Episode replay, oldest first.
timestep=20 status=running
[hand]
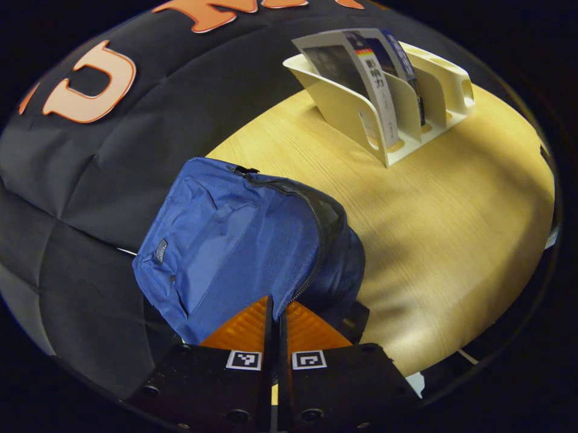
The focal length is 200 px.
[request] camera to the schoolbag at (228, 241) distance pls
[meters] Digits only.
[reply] 0.242
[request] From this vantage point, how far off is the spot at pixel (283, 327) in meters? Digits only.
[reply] 0.094
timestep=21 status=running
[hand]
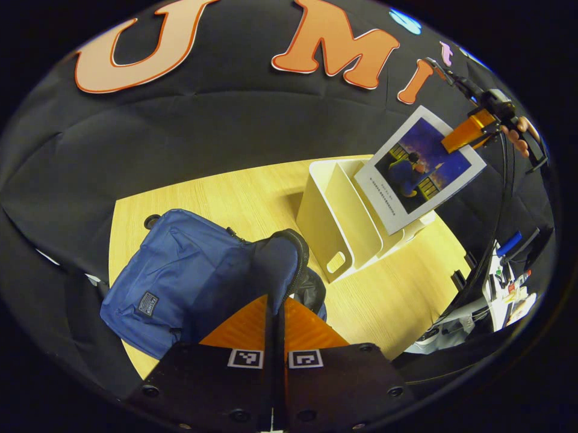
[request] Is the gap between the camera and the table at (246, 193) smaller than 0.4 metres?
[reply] no
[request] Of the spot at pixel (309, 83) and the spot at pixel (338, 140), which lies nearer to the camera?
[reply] spot at pixel (309, 83)
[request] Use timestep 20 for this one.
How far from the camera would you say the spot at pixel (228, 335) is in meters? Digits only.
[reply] 0.080
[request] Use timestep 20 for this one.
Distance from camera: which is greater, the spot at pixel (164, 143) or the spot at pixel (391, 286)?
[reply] spot at pixel (164, 143)
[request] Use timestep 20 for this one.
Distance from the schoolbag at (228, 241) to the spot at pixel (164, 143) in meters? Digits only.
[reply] 0.498
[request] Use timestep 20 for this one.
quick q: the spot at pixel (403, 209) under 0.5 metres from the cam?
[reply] yes
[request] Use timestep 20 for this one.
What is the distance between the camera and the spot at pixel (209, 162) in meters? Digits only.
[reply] 0.318
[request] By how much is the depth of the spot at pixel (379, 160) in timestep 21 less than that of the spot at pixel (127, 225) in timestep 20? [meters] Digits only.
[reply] 0.167
